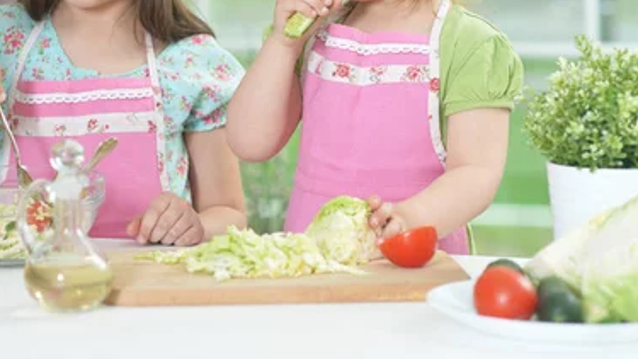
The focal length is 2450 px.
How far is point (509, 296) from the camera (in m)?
2.422
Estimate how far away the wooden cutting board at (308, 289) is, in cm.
257.2
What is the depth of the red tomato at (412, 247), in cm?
264.6
